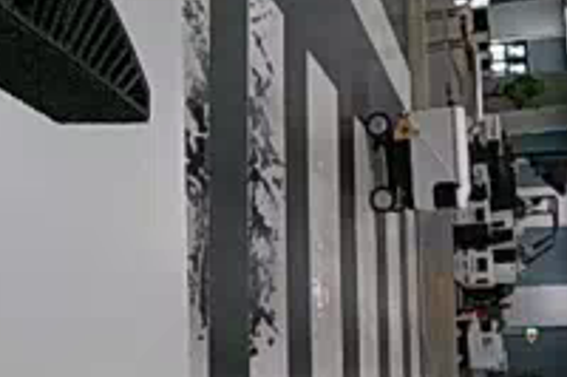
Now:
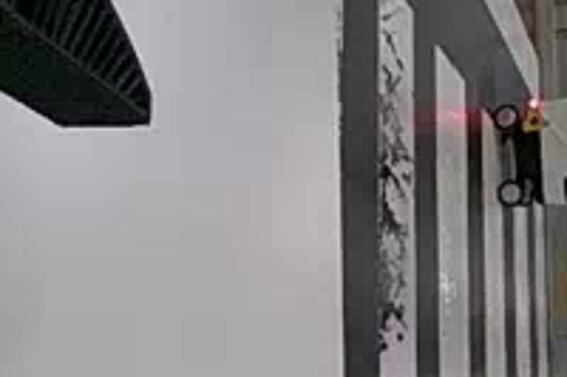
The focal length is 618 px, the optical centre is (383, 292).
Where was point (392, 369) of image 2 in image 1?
[263, 374]
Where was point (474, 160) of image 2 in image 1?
[346, 166]
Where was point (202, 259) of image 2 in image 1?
[26, 265]
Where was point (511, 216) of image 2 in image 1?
[383, 222]
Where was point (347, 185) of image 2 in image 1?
[214, 188]
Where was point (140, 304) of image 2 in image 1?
out of view
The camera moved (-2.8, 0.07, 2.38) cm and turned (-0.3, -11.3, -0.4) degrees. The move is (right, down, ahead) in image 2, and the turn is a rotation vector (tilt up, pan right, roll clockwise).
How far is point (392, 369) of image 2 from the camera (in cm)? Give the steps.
Same point in image 1: (263, 374)
Lens distortion: small
Corrected for the turn = (263, 374) rotated by (0.3, 11.3, 0.4) degrees = (386, 369)
Shift in x = 386 - 392 = -6 px, too small to triangulate
Depth by eye: about 259.3 cm
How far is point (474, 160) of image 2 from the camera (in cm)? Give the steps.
Same point in image 1: (346, 166)
Lens distortion: small
Corrected for the turn = (346, 166) rotated by (0.3, 11.3, 0.4) degrees = (469, 162)
Shift in x = 469 - 474 = -5 px, too small to triangulate
Depth by eye: about 391.8 cm
